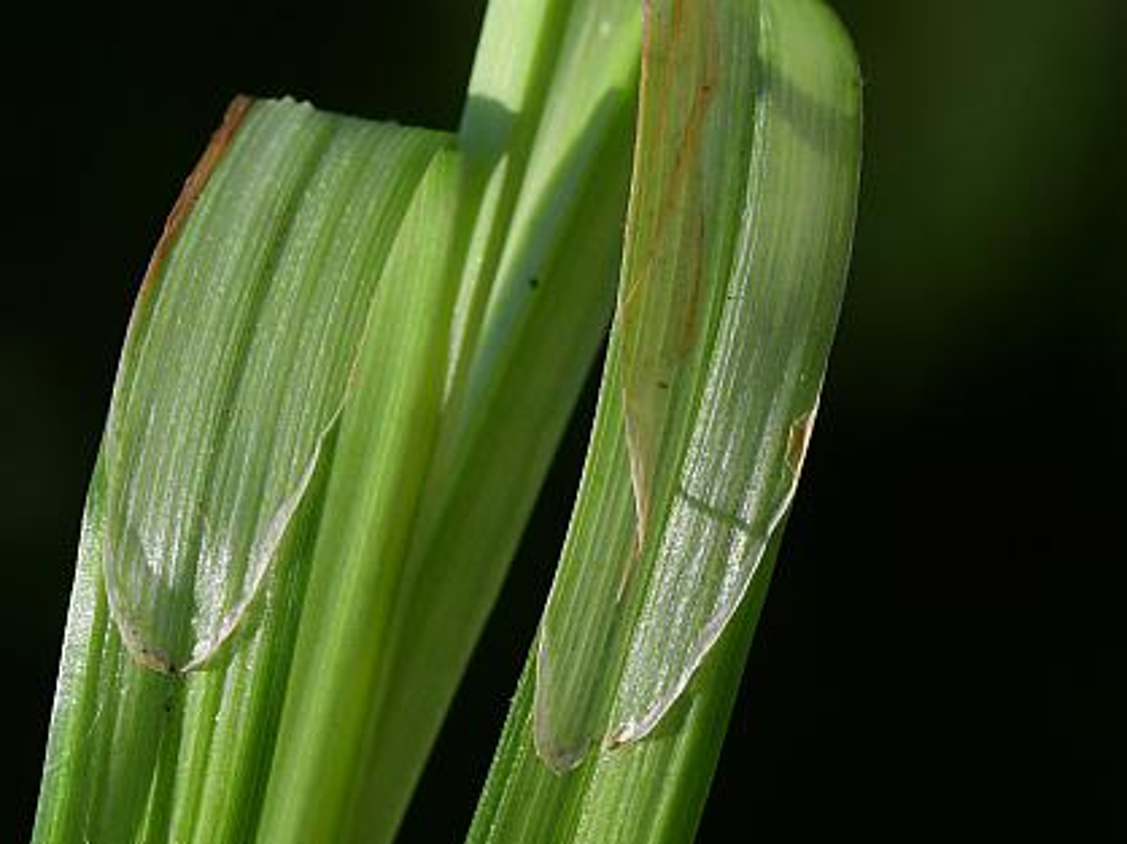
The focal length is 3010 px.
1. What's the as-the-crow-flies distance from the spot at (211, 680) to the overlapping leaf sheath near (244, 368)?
0.3 inches.
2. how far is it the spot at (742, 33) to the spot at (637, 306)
0.3 inches.
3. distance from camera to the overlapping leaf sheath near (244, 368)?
3.1 inches.
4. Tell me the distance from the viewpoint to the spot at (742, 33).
3.1 inches.
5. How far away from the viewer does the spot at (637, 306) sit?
3.1 inches.
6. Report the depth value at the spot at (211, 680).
3.1 inches.
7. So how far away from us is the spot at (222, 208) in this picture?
3.2 inches.
